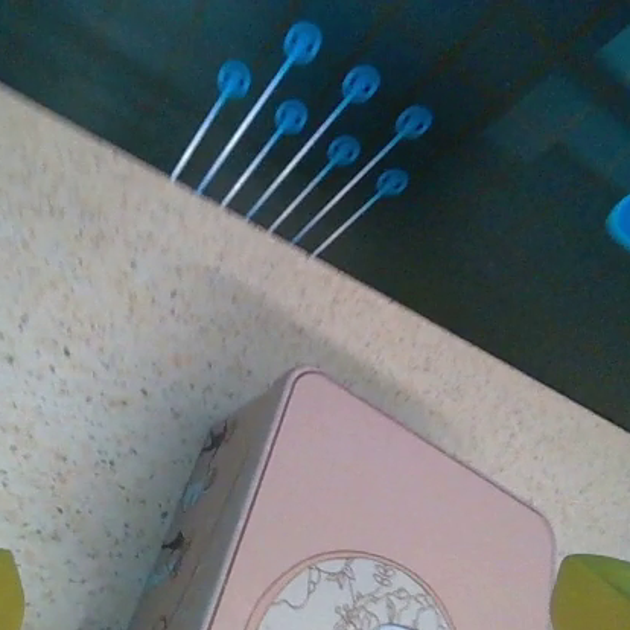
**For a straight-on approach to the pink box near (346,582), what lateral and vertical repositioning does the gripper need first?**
Right by 25mm; down by 114mm.

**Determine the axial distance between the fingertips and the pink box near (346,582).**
106mm.

